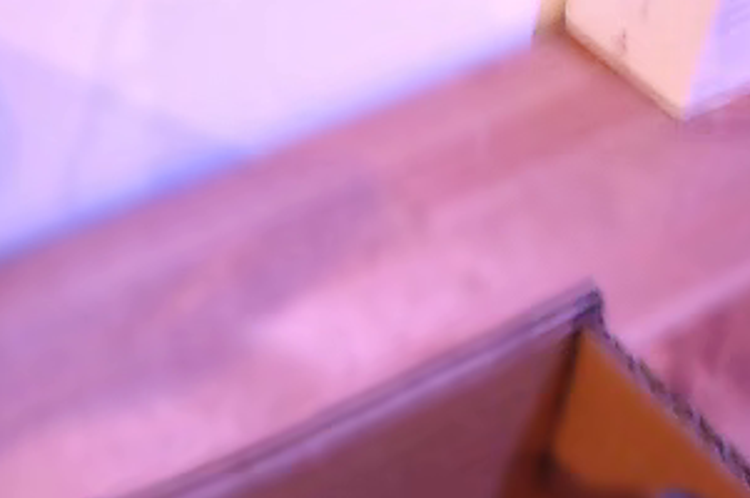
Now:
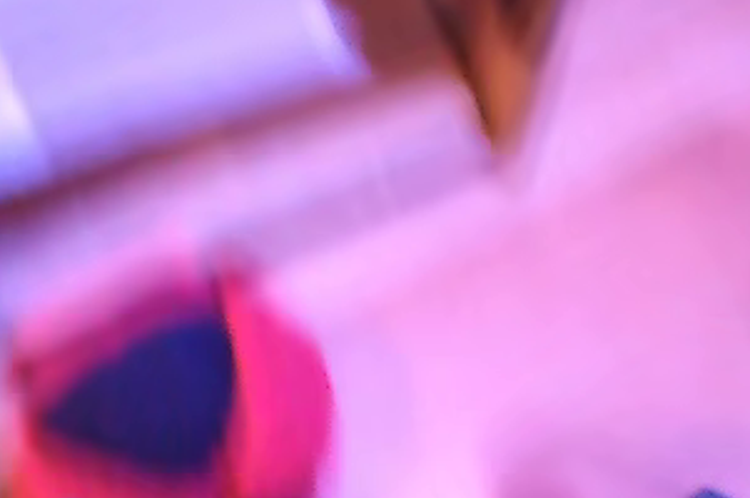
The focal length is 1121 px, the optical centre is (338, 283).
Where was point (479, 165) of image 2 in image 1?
out of view
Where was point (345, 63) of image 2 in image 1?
out of view
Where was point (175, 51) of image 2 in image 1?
out of view
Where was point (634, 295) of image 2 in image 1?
out of view
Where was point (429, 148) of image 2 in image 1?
out of view
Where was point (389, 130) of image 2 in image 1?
out of view
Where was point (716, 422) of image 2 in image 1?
out of view
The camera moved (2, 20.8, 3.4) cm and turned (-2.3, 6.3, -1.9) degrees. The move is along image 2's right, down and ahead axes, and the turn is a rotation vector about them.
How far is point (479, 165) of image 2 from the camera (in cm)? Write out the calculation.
Same point in image 1: out of view, so can't triangulate
Depth by eye ≈ 27.4 cm
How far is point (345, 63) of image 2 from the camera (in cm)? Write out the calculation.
Same point in image 1: out of view, so can't triangulate
Depth by eye ≈ 26.6 cm
